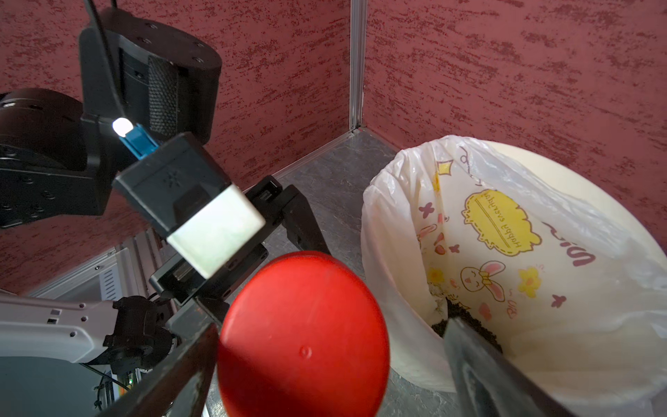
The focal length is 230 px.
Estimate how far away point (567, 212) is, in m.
0.249
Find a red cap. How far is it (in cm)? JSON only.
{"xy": [304, 352], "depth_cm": 8.4}
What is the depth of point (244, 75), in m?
0.562
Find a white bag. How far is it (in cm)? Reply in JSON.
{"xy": [471, 233], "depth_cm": 34.0}
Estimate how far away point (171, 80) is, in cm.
13.4
